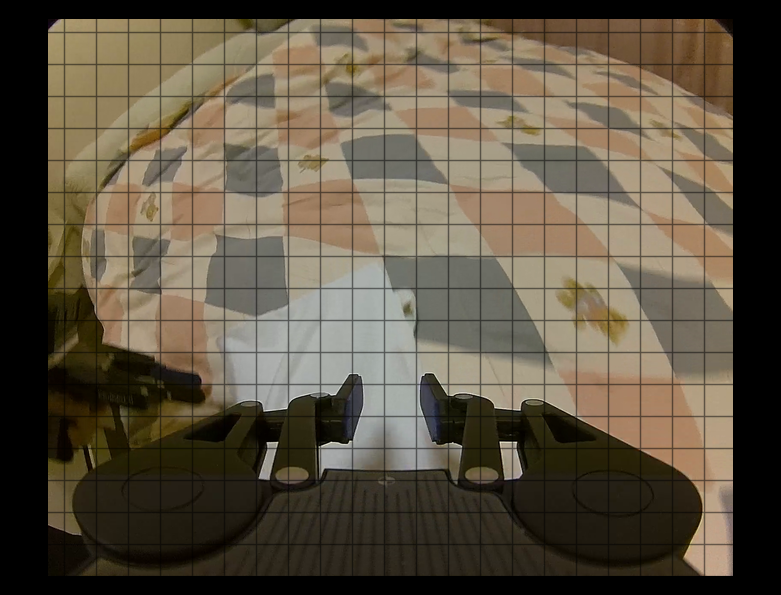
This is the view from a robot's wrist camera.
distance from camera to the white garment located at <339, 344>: 31 centimeters
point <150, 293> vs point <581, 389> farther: point <150, 293>
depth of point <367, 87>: 60 centimeters
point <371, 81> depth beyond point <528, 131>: 17 centimeters
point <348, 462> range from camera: 24 centimeters
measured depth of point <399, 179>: 42 centimeters
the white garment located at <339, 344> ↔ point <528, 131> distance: 45 centimeters
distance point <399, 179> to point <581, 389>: 34 centimeters
